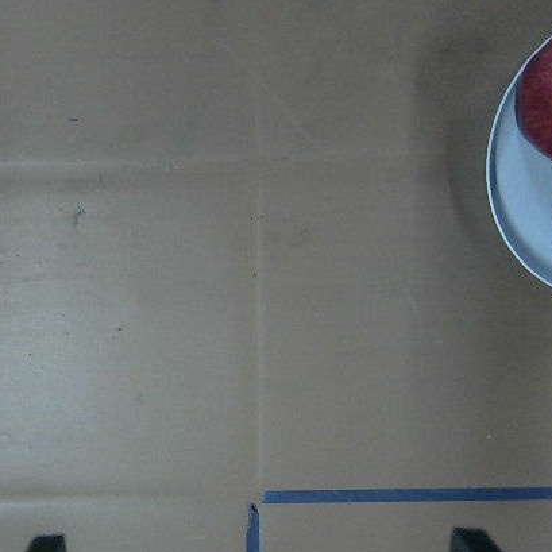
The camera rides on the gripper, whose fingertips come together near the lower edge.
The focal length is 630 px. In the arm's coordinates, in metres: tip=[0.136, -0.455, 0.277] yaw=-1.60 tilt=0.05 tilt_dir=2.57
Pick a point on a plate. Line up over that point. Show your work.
Plate: at (531, 186)
Going straight down, the gripper lands at: (238, 348)
Error right in the picture: about 0.188 m
Error up in the picture: about 0.106 m
Picture right, in the arm's axes = (cos(yaw), sin(yaw)) = (cos(-1.60), sin(-1.60)) = (-0.029, -1.000)
Picture up, in the arm's axes = (-sin(yaw), cos(yaw)) = (1.000, -0.029)
Move = error right * picture right + error up * picture up = 0.188 * (-0.029, -1.000) + 0.106 * (1.000, -0.029) = (0.101, -0.191) m
Goal = tip + move = (0.136, -0.455) + (0.101, -0.191) = (0.237, -0.646) m
Distance to move = sqrt(0.101^2 + (-0.191)^2) = 0.216 m
Already lined up (within 0.02 m)? 0.216 >= 0.02, so no
